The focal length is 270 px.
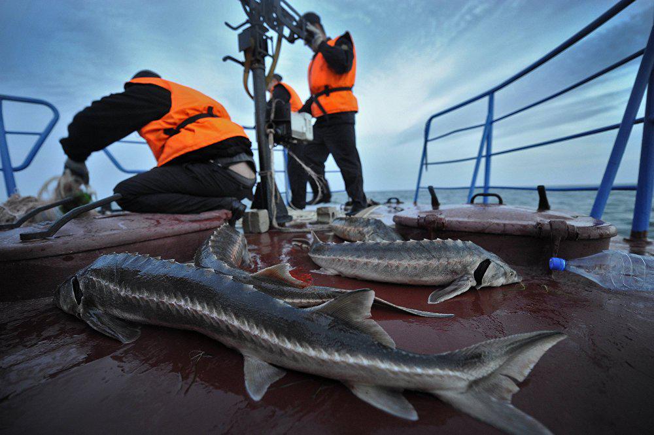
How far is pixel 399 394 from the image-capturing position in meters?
0.69

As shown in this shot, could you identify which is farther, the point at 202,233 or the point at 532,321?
the point at 202,233

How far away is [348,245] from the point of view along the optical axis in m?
1.73

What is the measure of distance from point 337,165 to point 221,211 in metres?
2.03

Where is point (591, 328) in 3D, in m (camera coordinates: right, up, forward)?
(0.99, -0.42, 1.03)

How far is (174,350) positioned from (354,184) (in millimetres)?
3436

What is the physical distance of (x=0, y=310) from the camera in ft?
4.40

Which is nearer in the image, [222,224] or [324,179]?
[222,224]

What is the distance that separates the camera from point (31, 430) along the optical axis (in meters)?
0.66

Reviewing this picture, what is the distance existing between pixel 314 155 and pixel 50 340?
4027mm

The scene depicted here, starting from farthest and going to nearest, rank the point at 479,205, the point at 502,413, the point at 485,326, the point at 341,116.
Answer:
the point at 341,116, the point at 479,205, the point at 485,326, the point at 502,413

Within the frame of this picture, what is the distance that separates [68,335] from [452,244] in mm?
1794

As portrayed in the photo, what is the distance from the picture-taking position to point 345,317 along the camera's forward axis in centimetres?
76

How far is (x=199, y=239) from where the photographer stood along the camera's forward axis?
225cm

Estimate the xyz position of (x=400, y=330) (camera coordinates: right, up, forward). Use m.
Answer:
(0.28, -0.43, 1.05)

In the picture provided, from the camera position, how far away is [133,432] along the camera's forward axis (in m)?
0.65

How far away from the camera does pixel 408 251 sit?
1.51 meters

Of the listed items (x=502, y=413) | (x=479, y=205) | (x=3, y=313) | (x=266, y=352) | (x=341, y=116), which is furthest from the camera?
(x=341, y=116)

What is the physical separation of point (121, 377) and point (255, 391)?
17.6 inches

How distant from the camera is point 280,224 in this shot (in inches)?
142

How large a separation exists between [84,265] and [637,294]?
2866 millimetres

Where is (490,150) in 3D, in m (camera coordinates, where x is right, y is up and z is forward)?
(2.43, 0.99, 4.08)

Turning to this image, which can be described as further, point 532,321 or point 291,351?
point 532,321
